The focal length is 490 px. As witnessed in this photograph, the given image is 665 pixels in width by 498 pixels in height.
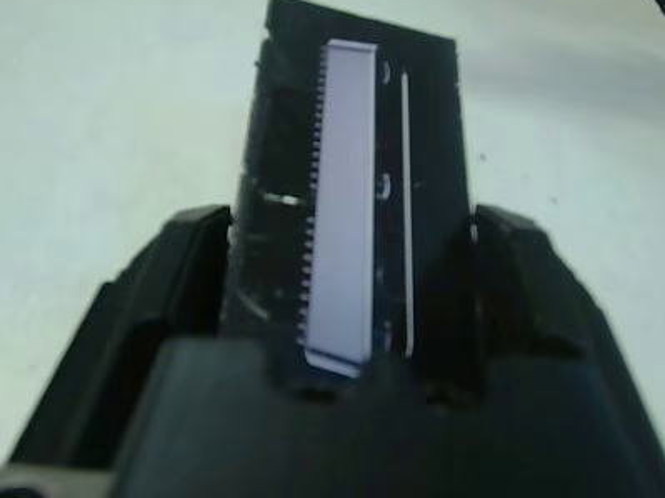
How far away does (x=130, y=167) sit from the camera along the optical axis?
14.2 cm

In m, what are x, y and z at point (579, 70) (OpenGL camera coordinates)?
(0.126, 0.091, -0.249)

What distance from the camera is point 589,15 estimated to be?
300mm

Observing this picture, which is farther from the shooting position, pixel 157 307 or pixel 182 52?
pixel 182 52

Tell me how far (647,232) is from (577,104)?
0.078 meters

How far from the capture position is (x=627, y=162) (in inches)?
8.14

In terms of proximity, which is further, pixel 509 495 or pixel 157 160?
pixel 157 160

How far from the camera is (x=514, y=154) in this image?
0.625 feet

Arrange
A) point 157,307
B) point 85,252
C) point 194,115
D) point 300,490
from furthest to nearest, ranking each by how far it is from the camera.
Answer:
point 194,115, point 85,252, point 157,307, point 300,490

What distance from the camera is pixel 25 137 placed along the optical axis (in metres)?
0.140

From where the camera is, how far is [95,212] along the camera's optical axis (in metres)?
0.130

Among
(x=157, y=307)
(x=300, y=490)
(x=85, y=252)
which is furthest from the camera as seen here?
(x=85, y=252)

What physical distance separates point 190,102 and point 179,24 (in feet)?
0.153

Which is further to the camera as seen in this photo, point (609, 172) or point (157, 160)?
point (609, 172)

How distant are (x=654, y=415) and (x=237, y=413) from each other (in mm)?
130

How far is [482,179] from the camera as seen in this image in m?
0.176

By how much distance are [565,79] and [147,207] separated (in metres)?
0.209

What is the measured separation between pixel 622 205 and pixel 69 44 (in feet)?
0.680

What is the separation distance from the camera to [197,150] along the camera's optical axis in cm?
15.2

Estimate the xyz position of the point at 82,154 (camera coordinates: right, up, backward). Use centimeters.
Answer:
(-7.0, 2.7, -14.1)

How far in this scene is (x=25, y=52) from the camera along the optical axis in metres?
0.161

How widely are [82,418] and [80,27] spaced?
0.160 meters

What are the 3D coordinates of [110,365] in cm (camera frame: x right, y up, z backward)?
(-3.1, -1.6, -6.9)
